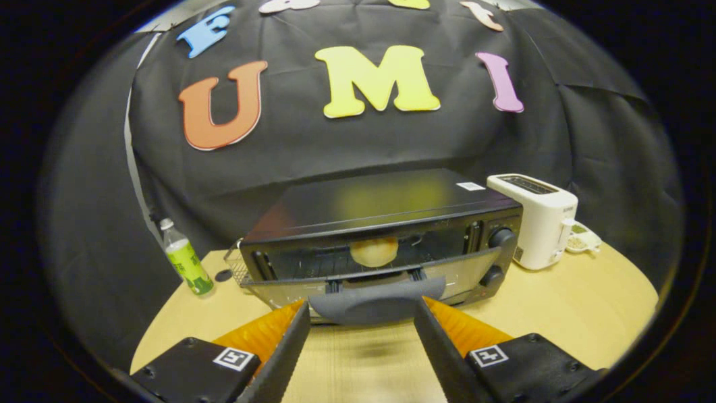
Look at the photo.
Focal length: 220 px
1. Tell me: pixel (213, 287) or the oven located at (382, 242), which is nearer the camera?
I'd say the oven located at (382, 242).
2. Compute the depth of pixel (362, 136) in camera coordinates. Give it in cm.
It's roughly 57.6 cm from the lens.
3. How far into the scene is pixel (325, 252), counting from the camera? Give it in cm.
Close to 41.6 cm.
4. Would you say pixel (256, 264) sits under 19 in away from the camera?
Yes
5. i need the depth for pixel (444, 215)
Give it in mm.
211 mm or so.
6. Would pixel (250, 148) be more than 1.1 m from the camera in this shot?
No
